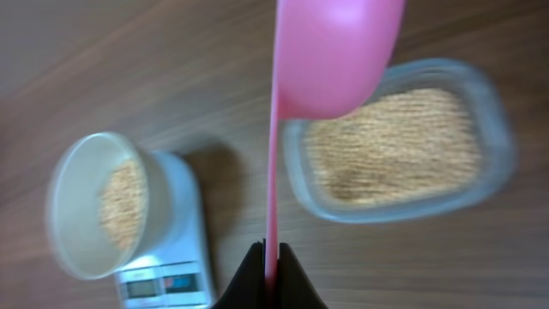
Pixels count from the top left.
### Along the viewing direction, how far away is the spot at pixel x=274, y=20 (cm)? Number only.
37.0

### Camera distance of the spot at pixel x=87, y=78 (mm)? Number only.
533

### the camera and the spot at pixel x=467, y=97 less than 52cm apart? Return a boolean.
True

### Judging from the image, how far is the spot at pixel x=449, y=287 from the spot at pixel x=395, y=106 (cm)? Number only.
17.5

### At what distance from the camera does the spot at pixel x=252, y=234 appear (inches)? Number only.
13.6

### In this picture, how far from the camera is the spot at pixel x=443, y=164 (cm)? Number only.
23.6

